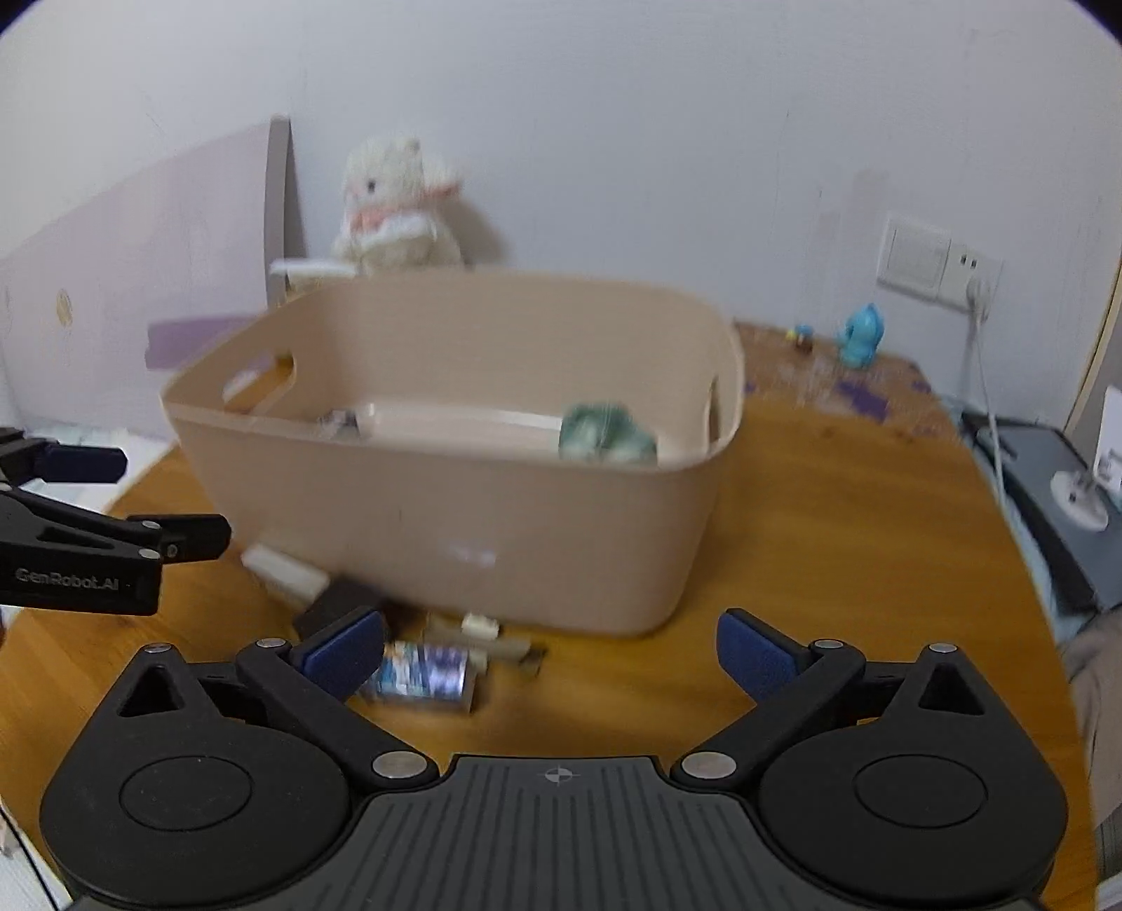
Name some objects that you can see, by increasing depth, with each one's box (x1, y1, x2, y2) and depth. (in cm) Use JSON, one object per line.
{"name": "green cloth", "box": [559, 403, 657, 463], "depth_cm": 31.2}
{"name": "beige plastic storage bin", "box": [163, 271, 743, 635], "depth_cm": 38.8}
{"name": "white power plug", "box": [965, 271, 1005, 514], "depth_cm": 44.8}
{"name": "white wall socket", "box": [877, 216, 1002, 319], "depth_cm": 46.6}
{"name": "blue toy figurine", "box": [837, 303, 884, 369], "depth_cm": 48.0}
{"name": "white plush toy", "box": [271, 137, 463, 287], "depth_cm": 50.0}

